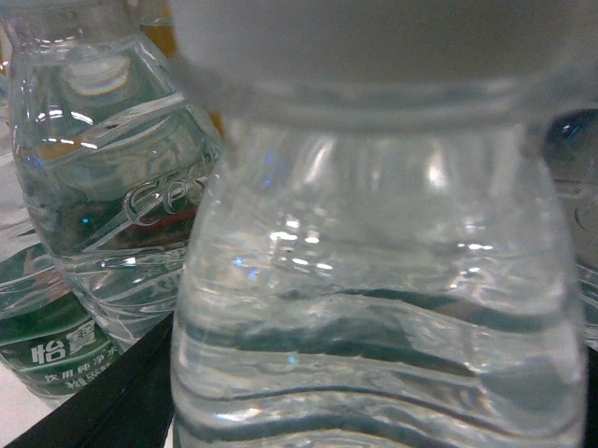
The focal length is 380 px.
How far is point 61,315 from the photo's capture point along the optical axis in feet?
0.445

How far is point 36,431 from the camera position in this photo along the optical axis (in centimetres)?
6.1

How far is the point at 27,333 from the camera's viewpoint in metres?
0.135

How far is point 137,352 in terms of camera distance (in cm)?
8.0

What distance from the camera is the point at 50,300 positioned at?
0.130 metres

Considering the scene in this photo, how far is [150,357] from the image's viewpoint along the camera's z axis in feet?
0.259

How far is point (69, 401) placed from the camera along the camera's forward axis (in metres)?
0.067

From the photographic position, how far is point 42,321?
134mm
